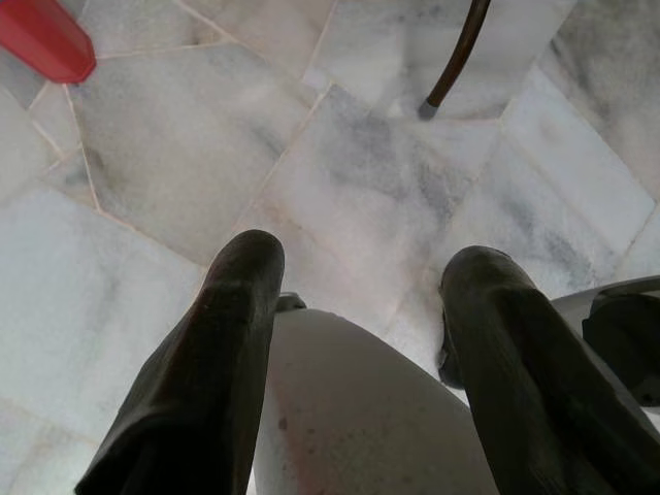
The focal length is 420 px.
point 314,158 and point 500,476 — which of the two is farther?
point 314,158

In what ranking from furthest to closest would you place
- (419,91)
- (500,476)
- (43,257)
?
1. (419,91)
2. (43,257)
3. (500,476)

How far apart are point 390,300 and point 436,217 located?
0.15m

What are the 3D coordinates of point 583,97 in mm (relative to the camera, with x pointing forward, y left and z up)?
(686, -410, 252)

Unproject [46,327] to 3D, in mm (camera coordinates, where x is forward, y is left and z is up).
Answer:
(580, 396, -106)

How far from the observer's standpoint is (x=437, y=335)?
654 mm

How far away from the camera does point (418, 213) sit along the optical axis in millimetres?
648

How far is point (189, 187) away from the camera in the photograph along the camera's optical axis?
602 millimetres

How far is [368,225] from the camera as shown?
2.094 ft

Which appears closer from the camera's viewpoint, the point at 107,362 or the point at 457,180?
the point at 107,362

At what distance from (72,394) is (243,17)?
590 mm

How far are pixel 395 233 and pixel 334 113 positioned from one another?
202 mm

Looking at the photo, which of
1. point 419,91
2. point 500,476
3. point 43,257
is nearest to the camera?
point 500,476

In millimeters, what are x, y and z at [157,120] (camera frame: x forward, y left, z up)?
(596, 251, 186)

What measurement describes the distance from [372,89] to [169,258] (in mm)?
391

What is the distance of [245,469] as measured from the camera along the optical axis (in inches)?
2.60

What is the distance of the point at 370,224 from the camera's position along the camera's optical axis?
639 millimetres

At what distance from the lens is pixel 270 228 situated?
61.9 cm

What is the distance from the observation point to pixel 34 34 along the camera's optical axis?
1.568 ft

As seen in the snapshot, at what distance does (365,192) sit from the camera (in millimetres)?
637

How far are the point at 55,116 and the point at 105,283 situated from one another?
0.790 ft

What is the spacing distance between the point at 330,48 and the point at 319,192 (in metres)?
0.22
